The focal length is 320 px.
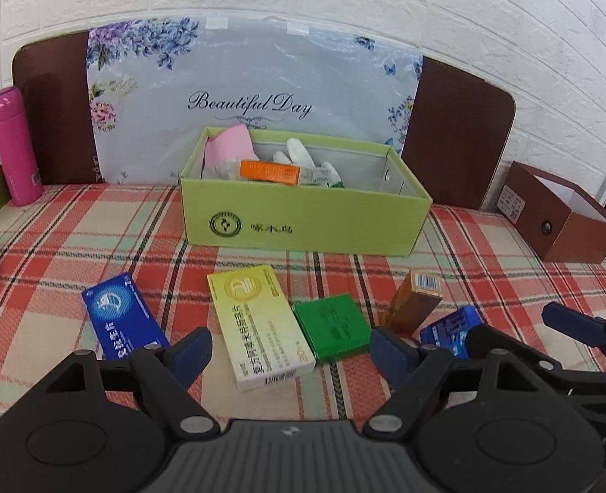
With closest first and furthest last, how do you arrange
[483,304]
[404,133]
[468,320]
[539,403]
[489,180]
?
[539,403], [468,320], [483,304], [404,133], [489,180]

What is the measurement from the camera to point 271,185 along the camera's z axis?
0.310 meters

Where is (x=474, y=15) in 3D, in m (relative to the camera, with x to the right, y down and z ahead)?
(0.276, -0.365, 0.353)

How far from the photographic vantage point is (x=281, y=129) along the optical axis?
0.434 metres

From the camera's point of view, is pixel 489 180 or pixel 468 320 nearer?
pixel 468 320

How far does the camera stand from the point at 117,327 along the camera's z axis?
0.773 feet

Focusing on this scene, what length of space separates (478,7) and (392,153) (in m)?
0.301

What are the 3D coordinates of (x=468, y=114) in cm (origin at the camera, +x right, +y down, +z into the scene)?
(27.2, -21.5, 44.1)

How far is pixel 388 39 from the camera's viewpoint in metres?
0.382

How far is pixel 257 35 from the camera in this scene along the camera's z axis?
34.7 cm

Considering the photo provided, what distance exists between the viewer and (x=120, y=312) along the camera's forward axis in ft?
0.810

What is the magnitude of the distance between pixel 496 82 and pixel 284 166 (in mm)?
426

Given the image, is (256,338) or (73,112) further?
(73,112)

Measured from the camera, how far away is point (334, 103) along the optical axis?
0.417 meters

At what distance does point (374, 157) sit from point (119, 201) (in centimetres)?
38.0

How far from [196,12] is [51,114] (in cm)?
27.2

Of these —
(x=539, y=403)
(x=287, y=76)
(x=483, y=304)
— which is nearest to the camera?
(x=539, y=403)

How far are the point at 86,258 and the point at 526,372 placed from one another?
0.392 meters

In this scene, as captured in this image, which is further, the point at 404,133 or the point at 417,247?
the point at 404,133

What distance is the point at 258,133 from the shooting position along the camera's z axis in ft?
1.399

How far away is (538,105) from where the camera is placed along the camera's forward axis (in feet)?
1.481

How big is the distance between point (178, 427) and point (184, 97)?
0.429 meters

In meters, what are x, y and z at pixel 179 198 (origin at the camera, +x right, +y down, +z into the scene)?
(-0.173, -0.069, 0.425)
